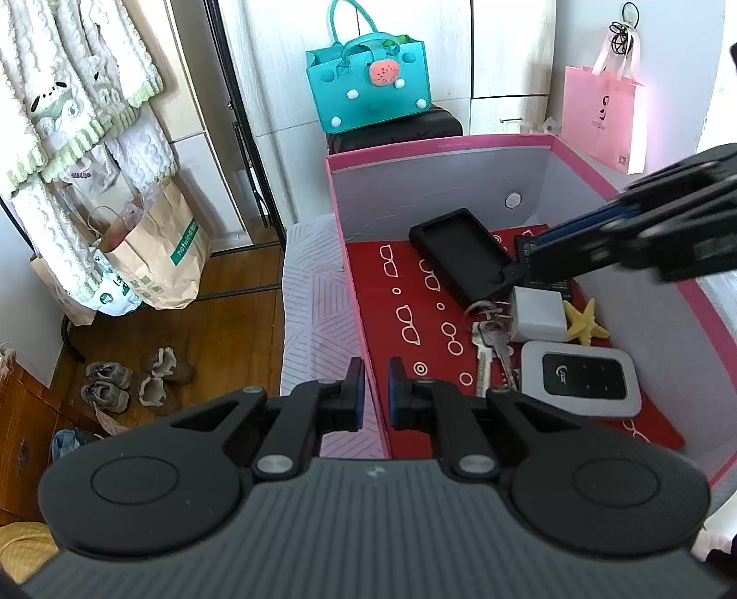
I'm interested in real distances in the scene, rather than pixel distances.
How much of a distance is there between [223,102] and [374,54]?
0.637 m

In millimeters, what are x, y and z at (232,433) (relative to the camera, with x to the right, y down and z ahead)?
(-31, 32, 66)

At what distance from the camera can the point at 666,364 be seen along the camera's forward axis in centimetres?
17.4

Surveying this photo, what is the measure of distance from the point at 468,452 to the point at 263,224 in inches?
56.45

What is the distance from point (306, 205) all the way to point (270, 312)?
1.275 feet

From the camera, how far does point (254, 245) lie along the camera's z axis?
1.312 meters

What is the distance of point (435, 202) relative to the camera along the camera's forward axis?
29.6 cm

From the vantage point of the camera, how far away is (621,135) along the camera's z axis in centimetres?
70.6

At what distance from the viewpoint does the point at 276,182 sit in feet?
3.499

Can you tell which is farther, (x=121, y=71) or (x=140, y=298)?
(x=140, y=298)

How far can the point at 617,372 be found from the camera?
20.6 cm

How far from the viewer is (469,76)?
95.1 cm

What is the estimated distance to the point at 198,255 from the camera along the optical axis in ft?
3.294

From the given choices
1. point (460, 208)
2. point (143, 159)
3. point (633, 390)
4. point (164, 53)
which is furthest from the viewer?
point (143, 159)

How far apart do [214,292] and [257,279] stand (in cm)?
17.7

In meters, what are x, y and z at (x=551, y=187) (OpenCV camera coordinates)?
(0.164, -0.092, 0.288)

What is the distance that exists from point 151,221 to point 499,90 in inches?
46.64

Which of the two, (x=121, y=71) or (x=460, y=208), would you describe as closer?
(x=460, y=208)

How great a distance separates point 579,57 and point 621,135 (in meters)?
0.385

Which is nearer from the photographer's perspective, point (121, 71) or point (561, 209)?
point (561, 209)

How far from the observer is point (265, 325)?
1.128m

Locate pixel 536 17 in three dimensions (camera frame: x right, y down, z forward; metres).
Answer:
(0.539, -0.902, 0.808)

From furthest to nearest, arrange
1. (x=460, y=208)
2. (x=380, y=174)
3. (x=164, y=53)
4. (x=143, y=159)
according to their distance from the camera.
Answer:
(x=143, y=159) → (x=164, y=53) → (x=460, y=208) → (x=380, y=174)
